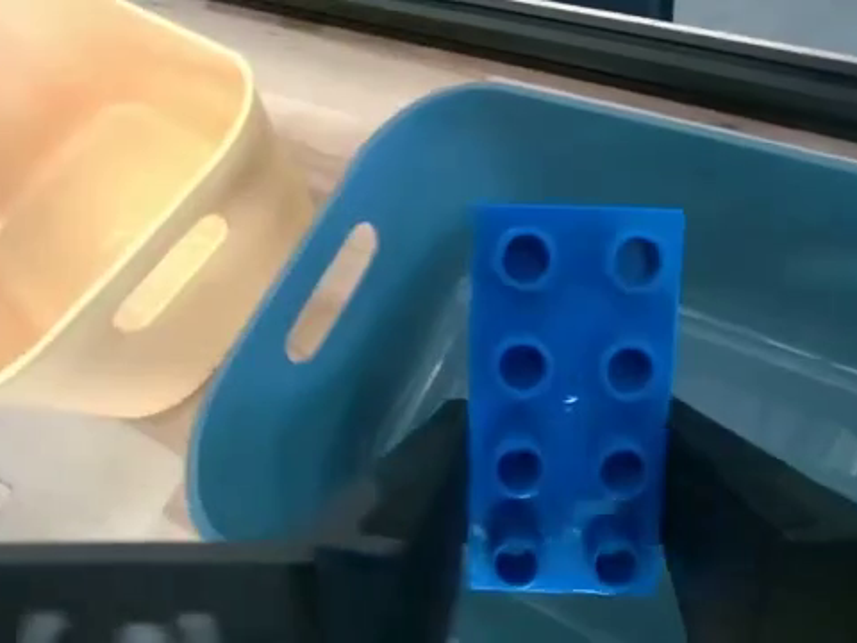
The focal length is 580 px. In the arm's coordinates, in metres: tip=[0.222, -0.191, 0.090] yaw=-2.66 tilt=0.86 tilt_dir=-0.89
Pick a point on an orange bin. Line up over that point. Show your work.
Orange bin: pixel (116, 211)
Where the gripper would land: (551, 419)
Gap right in the picture ≈ -0.232 m
Gap up in the picture ≈ 0.152 m
Picture right, in the arm's axes = (cos(yaw), sin(yaw)) = (cos(-2.66), sin(-2.66)) = (-0.886, -0.463)
Picture up, in the arm's axes = (-sin(yaw), cos(yaw)) = (0.463, -0.886)
Move = gap right × picture right + gap up × picture up = -0.232 × (-0.886, -0.463) + 0.152 × (0.463, -0.886) = (0.276, -0.027) m
Goal = tip + move = (0.222, -0.191) + (0.276, -0.027) = (0.498, -0.218) m
Distance to move = √(0.276² + (-0.027)²) = 0.277 m
Lined up before moving (within 0.02 m)? 0.277 ≥ 0.02, so no
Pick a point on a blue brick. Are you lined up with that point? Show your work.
Blue brick: pixel (577, 267)
Where the gripper would land: (551, 419)
Gap right in the picture ≈ 0.009 m
Gap up in the picture ≈ 0.012 m
Picture right, in the arm's axes = (cos(yaw), sin(yaw)) = (cos(-2.66), sin(-2.66)) = (-0.886, -0.463)
Picture up, in the arm's axes = (-sin(yaw), cos(yaw)) = (0.463, -0.886)
Move = gap right × picture right + gap up × picture up = 0.009 × (-0.886, -0.463) + 0.012 × (0.463, -0.886) = (-0.002, -0.015) m
Goal = tip + move = (0.222, -0.191) + (-0.002, -0.015) = (0.220, -0.206) m
Distance to move = √((-0.002)² + (-0.015)²) = 0.015 m
Lined up (within 0.02 m)? 0.015 < 0.02, so yes
